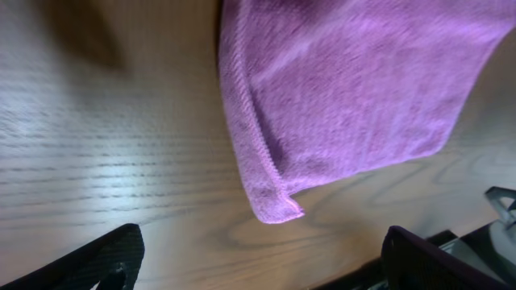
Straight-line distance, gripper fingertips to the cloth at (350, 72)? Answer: approx. 15.0 centimeters
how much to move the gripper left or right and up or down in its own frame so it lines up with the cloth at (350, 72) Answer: 6.8 centimeters right and 3.5 centimeters up
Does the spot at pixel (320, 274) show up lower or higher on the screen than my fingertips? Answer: lower
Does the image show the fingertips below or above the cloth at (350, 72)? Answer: below
